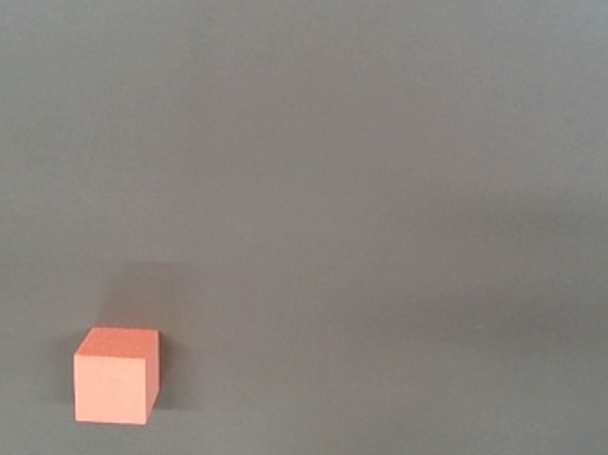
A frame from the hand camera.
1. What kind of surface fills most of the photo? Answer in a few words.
A plain grey surface
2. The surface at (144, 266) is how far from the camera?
618 mm
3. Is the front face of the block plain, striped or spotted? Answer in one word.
Plain
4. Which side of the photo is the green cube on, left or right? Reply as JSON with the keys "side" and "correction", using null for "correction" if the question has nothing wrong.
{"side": "left", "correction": "The cube is orange-pink, not green."}
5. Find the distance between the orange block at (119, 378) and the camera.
585 mm
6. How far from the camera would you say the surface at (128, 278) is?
621 mm
